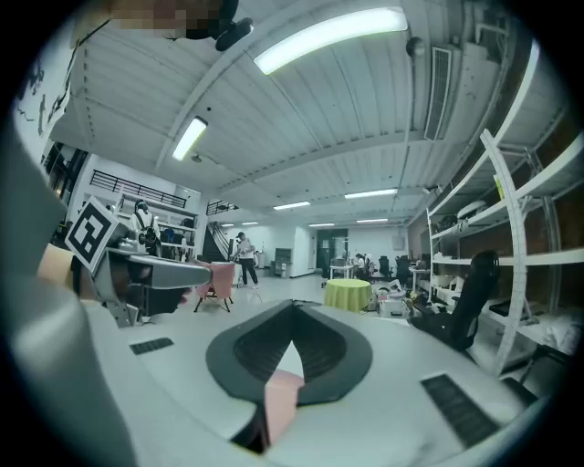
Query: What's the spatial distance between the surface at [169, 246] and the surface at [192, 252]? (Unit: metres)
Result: They're about 0.63 m apart.
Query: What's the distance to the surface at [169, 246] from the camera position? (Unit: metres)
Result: I'd estimate 2.76 m.
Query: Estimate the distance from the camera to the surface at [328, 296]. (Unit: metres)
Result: Somewhere near 1.68 m.
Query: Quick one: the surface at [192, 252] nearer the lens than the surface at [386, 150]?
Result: No.
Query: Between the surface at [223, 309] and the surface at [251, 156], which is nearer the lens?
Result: That's the surface at [223, 309].
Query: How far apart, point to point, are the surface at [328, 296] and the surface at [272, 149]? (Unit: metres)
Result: roughly 2.61 m
